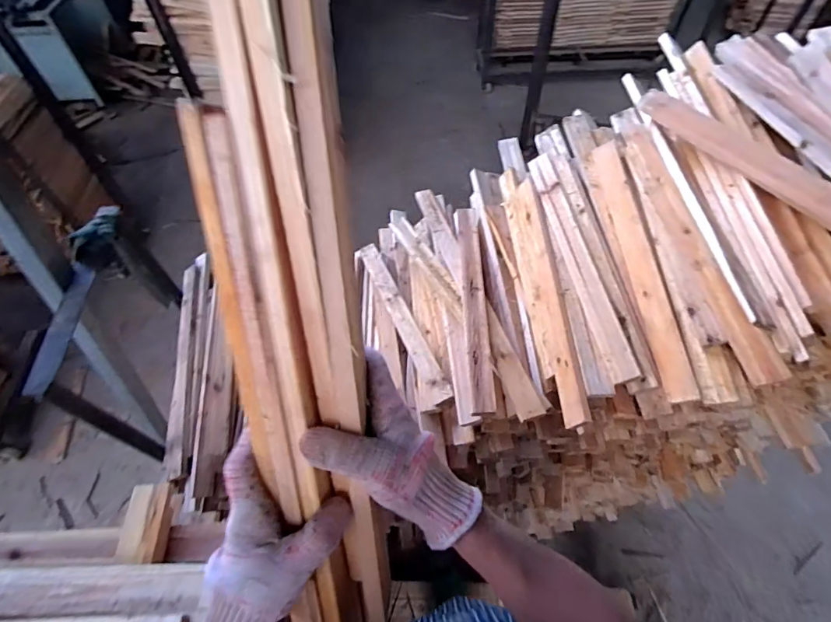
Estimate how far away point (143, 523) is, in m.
0.503
